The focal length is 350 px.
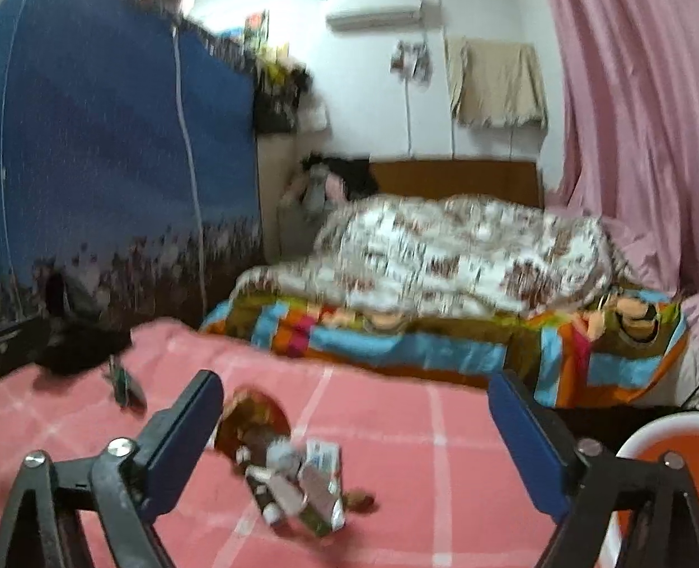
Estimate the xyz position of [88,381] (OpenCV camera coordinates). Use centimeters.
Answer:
(-29.5, 11.1, 29.4)

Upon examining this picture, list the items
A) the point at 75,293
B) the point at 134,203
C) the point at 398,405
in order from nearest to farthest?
the point at 398,405, the point at 75,293, the point at 134,203

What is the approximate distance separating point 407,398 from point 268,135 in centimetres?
226.2

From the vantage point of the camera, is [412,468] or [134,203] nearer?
[412,468]

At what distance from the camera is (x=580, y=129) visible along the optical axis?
4.457ft

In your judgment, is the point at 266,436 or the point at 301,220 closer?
the point at 266,436

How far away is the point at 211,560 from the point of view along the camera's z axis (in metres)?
0.124

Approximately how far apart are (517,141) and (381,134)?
1101mm

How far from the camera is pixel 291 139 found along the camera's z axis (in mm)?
2572

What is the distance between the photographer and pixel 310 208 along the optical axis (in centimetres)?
229.2

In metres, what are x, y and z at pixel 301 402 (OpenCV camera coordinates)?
(-0.043, 0.106, 0.294)

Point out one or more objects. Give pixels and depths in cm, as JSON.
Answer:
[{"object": "red wrapper", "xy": [252, 417], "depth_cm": 21.1}, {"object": "patterned quilt", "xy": [470, 261], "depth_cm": 89.8}]

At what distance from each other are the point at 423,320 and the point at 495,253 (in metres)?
0.380

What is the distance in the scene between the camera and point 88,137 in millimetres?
756

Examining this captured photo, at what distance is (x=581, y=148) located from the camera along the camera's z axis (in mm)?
1371

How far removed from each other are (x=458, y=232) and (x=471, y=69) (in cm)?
182.9

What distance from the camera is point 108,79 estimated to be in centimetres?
78.3

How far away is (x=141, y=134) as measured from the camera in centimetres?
98.3
